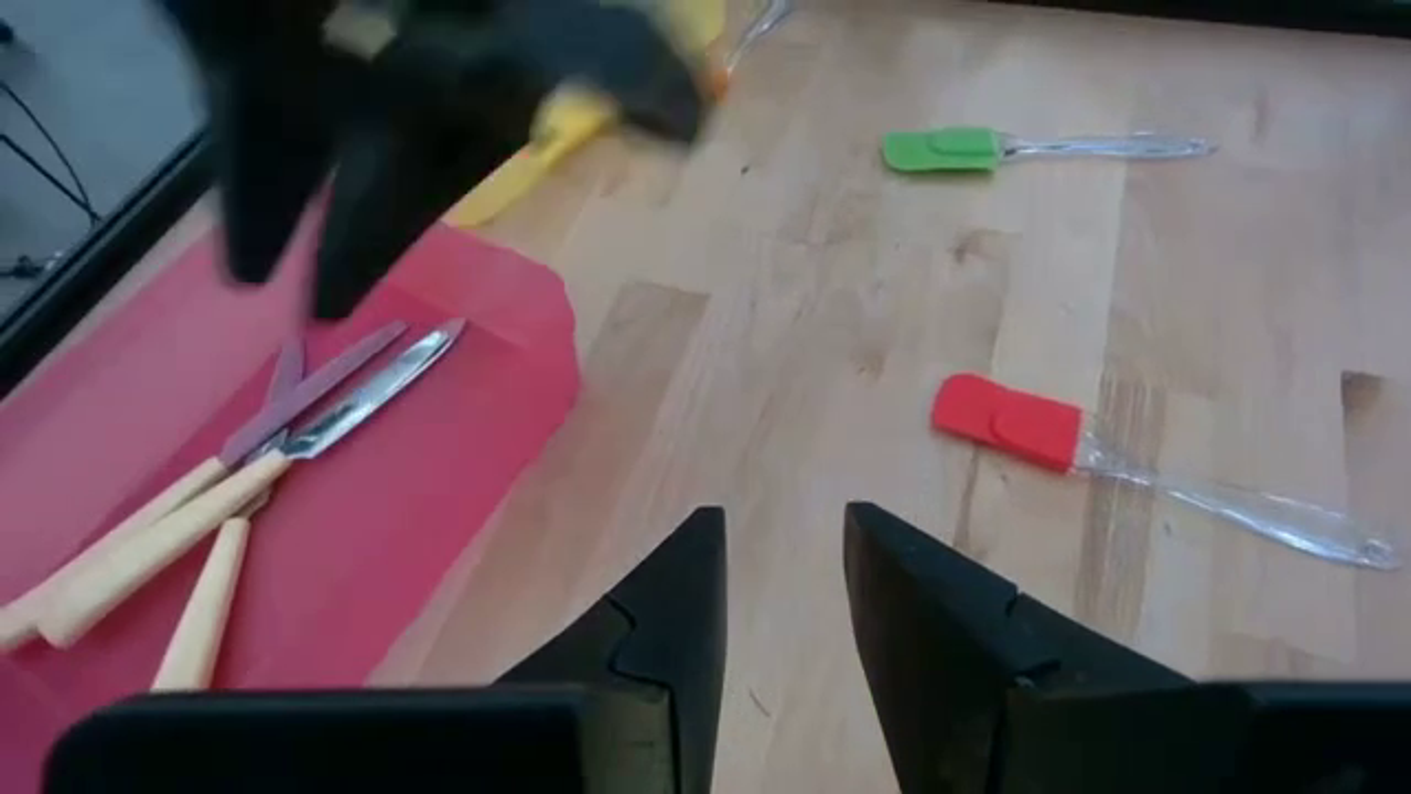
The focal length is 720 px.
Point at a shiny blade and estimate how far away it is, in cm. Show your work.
Location: (428, 349)
Edges: (291, 457), (464, 324)
Size in pixels = √((464 − 291)² + (457 − 324)²) = 218 px
Actual size ≈ 10.3 cm
Depth = focal length × actual size / size in pixels = 720 × 10.3 / 218 = 34.0 cm
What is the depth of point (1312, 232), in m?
0.347
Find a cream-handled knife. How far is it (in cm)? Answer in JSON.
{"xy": [104, 583], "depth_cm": 29.3}
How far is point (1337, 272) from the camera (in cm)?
33.4
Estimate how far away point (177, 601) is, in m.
0.306
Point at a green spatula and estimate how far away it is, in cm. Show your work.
Location: (953, 146)
Edges: (882, 148), (1213, 148)
Size in pixels = 1213 − 882 = 331 px
Actual size ≈ 17.6 cm
Depth = focal length × actual size / size in pixels = 720 × 17.6 / 331 = 38.3 cm
